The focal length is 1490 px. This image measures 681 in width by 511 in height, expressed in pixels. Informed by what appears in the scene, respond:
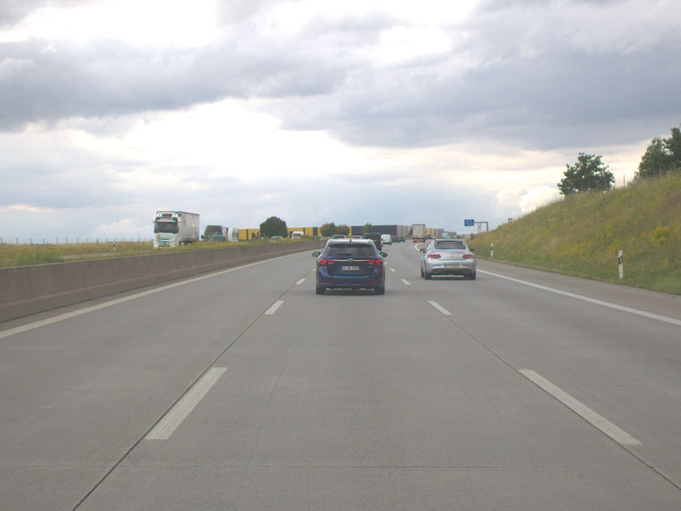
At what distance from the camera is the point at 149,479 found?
9.24m

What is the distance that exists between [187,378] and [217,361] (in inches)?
82.4

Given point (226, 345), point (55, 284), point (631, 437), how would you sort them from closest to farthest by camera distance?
point (631, 437), point (226, 345), point (55, 284)

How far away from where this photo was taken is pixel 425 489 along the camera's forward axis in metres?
8.86

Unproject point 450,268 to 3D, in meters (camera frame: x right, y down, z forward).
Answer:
(3.70, 0.42, 50.12)

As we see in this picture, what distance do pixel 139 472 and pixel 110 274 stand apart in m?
27.2

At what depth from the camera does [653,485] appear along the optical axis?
9.01m

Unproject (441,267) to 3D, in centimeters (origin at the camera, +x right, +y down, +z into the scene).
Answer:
(344, 43, 5089)

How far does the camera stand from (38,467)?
9776 millimetres

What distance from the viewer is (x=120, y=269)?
37887 millimetres

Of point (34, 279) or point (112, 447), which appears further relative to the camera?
point (34, 279)

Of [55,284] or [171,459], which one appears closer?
[171,459]

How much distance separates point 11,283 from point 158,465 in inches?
660

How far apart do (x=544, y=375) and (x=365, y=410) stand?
3.74 m

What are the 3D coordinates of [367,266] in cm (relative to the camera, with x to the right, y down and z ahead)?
(66, 26, 3616)

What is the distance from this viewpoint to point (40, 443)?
10728 mm

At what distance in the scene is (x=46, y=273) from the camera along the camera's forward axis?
29.0 metres

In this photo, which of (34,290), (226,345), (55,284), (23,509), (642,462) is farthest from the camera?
(55,284)

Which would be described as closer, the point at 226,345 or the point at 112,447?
the point at 112,447

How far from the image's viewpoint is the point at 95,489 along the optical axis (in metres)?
8.79

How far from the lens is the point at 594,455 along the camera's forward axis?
10.3m

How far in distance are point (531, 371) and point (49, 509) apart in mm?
9018

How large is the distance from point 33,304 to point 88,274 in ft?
20.4
